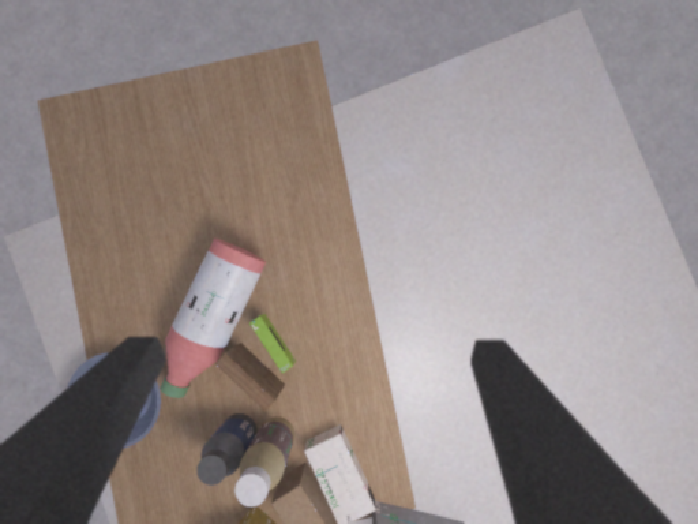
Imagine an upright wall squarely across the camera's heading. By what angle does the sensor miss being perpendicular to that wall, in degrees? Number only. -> 1
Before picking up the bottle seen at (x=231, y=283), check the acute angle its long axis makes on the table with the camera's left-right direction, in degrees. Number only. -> 64
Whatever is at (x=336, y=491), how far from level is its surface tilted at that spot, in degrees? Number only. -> 0
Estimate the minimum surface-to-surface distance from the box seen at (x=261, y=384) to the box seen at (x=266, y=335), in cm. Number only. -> 1.6
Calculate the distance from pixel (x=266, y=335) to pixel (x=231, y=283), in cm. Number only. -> 7.8
